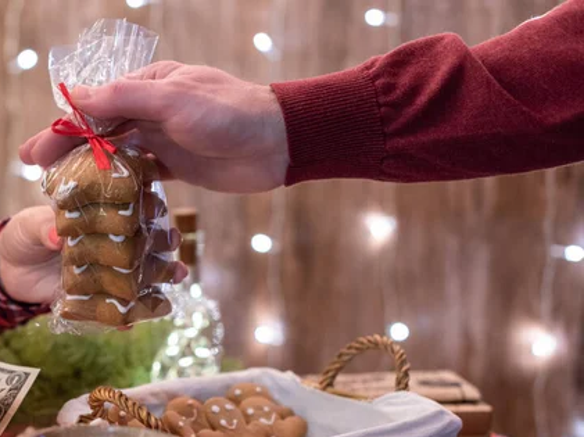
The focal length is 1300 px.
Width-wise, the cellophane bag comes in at 81mm.
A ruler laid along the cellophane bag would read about 219mm.
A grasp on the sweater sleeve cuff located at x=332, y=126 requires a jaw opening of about 77mm.
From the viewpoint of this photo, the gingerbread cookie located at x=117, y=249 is 913mm away.
